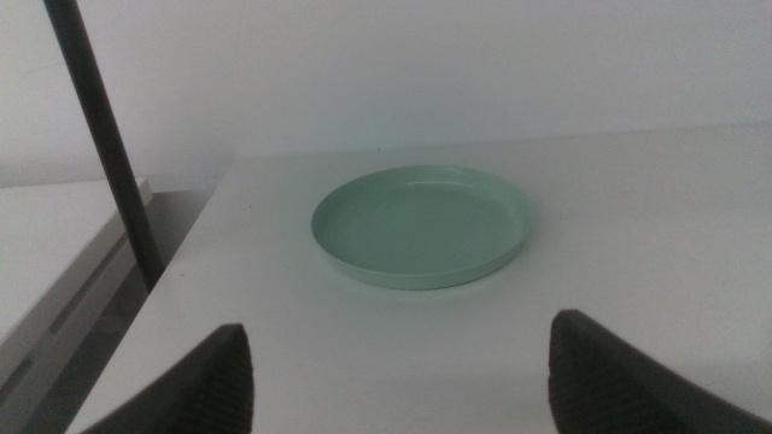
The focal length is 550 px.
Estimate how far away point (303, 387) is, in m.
0.333
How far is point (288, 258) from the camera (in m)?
0.460
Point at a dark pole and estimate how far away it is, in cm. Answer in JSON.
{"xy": [94, 101], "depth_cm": 38.7}
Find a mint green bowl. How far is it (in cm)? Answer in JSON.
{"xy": [419, 227], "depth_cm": 48.3}
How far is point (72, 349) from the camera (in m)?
0.464
